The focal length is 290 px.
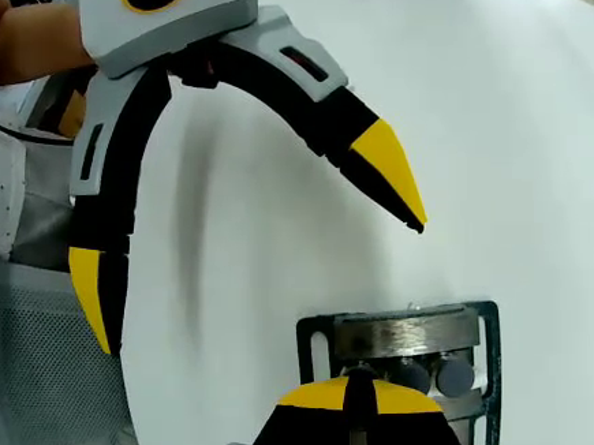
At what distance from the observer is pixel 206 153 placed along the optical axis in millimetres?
252

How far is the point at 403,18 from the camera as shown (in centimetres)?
25.2

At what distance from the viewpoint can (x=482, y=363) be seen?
0.15 metres

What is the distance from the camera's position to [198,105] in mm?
275

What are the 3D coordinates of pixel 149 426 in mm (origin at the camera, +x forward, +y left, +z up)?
(199, 152, -185)

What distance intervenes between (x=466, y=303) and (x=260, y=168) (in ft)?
0.61

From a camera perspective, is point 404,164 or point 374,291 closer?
point 404,164

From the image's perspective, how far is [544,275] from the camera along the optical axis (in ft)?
0.51

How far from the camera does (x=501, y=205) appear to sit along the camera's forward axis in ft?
0.58

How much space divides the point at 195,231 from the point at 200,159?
6.8 centimetres

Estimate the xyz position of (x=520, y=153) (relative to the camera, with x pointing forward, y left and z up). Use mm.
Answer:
(183, -182, 62)

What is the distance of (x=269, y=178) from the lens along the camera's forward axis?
0.23 m

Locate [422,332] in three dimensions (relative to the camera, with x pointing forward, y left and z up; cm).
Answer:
(13.2, -6.4, -5.7)

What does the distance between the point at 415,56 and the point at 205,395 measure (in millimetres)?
356

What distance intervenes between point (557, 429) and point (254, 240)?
0.30 m

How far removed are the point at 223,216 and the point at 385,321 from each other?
15.0 centimetres

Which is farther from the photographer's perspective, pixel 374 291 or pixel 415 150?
pixel 415 150

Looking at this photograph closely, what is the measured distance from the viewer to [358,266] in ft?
0.63

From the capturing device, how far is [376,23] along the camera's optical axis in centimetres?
25.7

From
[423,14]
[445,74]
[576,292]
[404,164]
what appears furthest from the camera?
[423,14]

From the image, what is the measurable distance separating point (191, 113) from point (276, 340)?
23.2 cm

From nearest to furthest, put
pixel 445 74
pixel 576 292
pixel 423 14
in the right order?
pixel 576 292 < pixel 445 74 < pixel 423 14

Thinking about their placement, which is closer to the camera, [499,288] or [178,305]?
[499,288]
